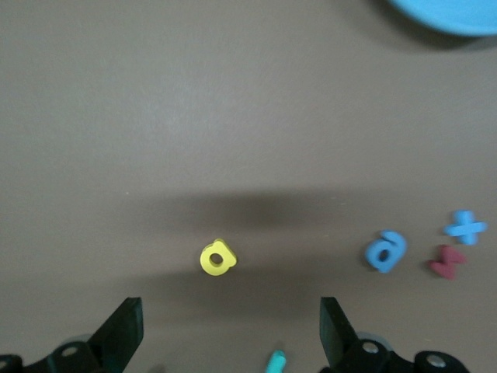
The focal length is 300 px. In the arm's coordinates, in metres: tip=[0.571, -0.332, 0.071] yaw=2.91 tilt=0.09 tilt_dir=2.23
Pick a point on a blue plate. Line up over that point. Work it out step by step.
Blue plate: at (460, 17)
Where the gripper would land: (231, 255)
Offset right in the picture ≈ 0.170 m
Offset up in the picture ≈ 0.176 m
Picture right, in the arm's axes = (cos(yaw), sin(yaw)) = (cos(2.91), sin(2.91)) = (-0.973, 0.230)
Picture up, in the arm's axes = (-sin(yaw), cos(yaw)) = (-0.230, -0.973)
Move = offset right × picture right + offset up × picture up = 0.170 × (-0.973, 0.230) + 0.176 × (-0.230, -0.973) = (-0.206, -0.132) m
Goal = tip + move = (0.571, -0.332) + (-0.206, -0.132) = (0.365, -0.464) m
Distance to move = √((-0.206)² + (-0.132)²) = 0.245 m
Lined up already (within 0.02 m)? 0.245 ≥ 0.02, so no
